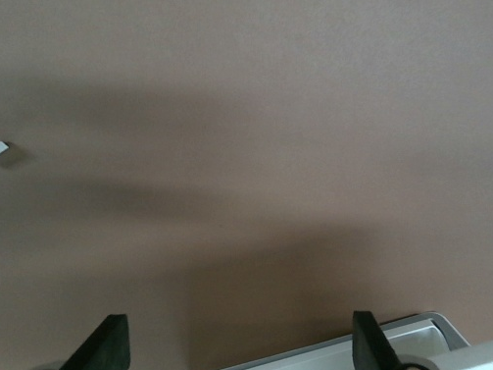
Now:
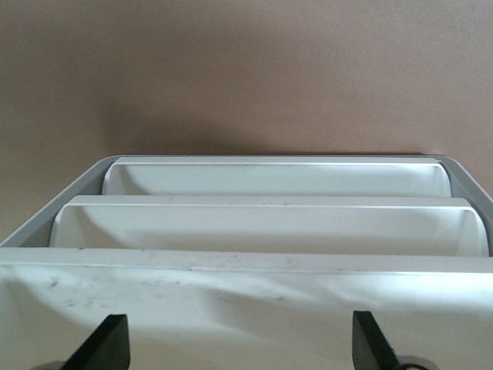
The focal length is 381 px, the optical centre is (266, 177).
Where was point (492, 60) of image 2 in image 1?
[445, 248]
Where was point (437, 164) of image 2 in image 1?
[432, 325]
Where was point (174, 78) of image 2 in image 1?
[237, 313]
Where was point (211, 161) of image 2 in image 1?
[276, 365]
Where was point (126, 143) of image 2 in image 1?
[206, 365]
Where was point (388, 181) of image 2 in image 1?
[404, 345]
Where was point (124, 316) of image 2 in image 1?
on the gripper
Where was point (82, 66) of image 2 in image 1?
[168, 323]
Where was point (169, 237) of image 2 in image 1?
out of view
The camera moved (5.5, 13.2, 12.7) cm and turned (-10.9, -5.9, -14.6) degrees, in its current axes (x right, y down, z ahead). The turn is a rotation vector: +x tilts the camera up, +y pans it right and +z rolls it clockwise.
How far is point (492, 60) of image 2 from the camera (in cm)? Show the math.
In image 1: (445, 248)
Lens distortion: small
Without the rotation = (445, 248) rotated by (10.9, 5.9, 14.6) degrees = (473, 226)
Shift in y = 226 - 60 = 166 px
Pixels from centre = 226 - 177 = 49 px
Depth = (focal length × move down - pixels from centre × move ahead) / shift = (381 × 13.2 - 49 × 12.7) / 166 = (5029.2 - 622.3) / 166 = 4406.9 / 166 = 26.5 cm
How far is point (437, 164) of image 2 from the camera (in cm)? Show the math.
In image 1: (432, 325)
Lens distortion: small
Without the rotation = (432, 325) rotated by (10.9, 5.9, 14.6) degrees = (434, 292)
Shift in y = 292 - 164 = 128 px
Pixels from centre = 292 - 177 = 115 px
Depth = (focal length × move down - pixels from centre × move ahead) / shift = (381 × 13.2 - 115 × 12.7) / 128 = (5029.2 - 1460.5) / 128 = 3568.7 / 128 = 27.9 cm
